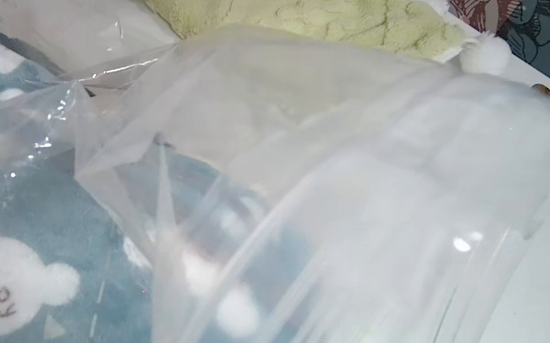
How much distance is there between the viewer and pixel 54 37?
0.447 metres

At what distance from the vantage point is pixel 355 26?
552 mm

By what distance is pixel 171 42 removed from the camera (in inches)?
18.82

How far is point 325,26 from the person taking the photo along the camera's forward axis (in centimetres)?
54.0

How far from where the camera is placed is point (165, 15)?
1.573 feet

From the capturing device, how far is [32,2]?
47.0cm

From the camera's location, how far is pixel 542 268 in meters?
0.455
